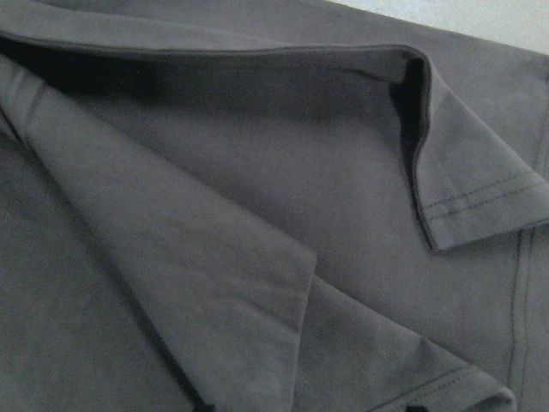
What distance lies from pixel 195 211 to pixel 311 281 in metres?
0.063

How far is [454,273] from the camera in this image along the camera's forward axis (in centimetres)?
19.3

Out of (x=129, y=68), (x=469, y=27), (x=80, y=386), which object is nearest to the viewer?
(x=80, y=386)

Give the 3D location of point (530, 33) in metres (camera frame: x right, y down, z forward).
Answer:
(0.140, -0.094, 0.217)

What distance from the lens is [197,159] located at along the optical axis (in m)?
0.189

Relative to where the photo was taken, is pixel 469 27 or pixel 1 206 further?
pixel 469 27

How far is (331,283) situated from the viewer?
187mm

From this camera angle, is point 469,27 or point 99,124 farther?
point 469,27

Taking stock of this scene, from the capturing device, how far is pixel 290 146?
0.195 metres

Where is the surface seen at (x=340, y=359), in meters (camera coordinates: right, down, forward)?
(0.030, 0.071, 0.182)

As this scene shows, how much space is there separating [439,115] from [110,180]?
16.5cm

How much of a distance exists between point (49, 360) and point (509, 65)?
0.879ft

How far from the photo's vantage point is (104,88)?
18.9 centimetres

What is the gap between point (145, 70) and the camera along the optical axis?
0.631 feet

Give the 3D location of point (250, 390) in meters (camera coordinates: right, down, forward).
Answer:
(-0.011, 0.082, 0.175)

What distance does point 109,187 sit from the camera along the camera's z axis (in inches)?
7.07

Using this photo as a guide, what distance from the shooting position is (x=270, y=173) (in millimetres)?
192

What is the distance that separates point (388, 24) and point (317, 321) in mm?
157

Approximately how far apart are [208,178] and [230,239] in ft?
0.102

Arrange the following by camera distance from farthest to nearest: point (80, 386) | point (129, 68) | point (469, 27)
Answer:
point (469, 27), point (129, 68), point (80, 386)

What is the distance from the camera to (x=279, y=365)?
179mm

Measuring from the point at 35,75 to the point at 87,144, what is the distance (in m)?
0.043

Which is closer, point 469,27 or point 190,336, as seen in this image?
point 190,336
